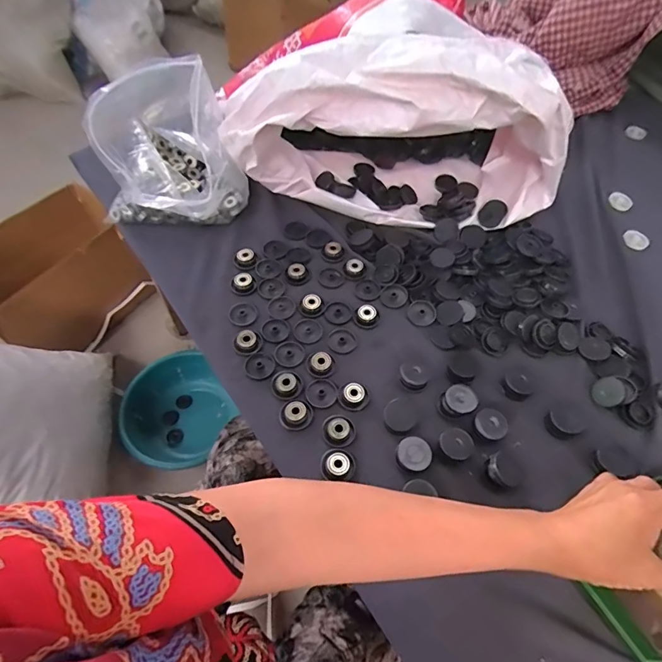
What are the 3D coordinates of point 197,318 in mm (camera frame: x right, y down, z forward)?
(-165, -15, 535)

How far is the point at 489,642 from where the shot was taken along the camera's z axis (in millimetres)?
364

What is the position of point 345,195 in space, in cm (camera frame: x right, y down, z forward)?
(2.0, -19.1, 61.0)

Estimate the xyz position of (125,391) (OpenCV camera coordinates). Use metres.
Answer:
(-0.445, 0.132, 0.938)

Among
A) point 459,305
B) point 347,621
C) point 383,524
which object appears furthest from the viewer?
point 459,305

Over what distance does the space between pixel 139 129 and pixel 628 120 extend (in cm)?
88.1

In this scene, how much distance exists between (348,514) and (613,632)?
25.7 cm

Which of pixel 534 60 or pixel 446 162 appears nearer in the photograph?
pixel 534 60

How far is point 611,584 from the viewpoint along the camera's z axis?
0.321m

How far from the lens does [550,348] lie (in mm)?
513

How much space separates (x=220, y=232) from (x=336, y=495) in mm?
421

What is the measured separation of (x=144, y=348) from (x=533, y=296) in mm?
917

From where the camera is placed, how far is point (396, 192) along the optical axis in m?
0.653

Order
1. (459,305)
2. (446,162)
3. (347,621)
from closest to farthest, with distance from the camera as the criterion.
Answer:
(347,621) → (459,305) → (446,162)

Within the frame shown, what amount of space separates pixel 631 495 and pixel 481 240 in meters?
0.369

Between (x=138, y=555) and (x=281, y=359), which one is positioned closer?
(x=138, y=555)

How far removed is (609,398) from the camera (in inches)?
18.45

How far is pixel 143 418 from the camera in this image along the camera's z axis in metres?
0.932

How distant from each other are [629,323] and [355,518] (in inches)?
18.00

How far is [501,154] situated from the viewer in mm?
683

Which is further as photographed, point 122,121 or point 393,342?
point 122,121

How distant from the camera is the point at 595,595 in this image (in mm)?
370

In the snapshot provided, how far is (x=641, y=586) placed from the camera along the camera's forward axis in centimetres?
31.7
